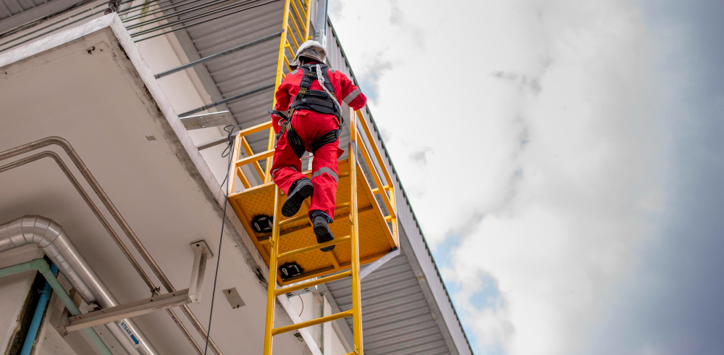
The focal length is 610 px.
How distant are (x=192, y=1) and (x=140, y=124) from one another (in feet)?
16.9

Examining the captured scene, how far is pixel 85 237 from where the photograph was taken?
6.73 metres

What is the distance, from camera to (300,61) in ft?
22.1

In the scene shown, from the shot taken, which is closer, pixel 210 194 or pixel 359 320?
pixel 359 320

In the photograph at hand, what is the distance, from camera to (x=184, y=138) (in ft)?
20.0

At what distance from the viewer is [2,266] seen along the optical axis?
6.45 m

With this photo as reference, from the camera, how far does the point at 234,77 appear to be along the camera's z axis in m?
12.0

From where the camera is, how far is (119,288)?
7219 mm

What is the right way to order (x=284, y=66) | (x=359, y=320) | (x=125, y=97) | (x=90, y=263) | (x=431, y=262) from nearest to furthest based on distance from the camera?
1. (x=359, y=320)
2. (x=125, y=97)
3. (x=90, y=263)
4. (x=284, y=66)
5. (x=431, y=262)

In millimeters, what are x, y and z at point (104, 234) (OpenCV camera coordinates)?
(-2793, 617, 6672)

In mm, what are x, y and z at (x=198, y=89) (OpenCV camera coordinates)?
(-3093, -1667, 11648)

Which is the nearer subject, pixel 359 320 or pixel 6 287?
pixel 359 320

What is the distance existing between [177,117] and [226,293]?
216 centimetres

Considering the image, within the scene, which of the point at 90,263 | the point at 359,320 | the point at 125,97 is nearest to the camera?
the point at 359,320

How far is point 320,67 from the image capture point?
6457 millimetres

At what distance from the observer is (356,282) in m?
5.20

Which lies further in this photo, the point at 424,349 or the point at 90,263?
the point at 424,349

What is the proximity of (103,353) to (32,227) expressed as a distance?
1.67 meters

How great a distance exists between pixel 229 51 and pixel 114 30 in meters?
4.19

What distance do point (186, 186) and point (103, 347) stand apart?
7.41 ft

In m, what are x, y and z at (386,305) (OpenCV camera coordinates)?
(0.51, 2.69, 12.95)

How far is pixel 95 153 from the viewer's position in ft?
19.9

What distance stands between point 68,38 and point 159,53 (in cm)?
499
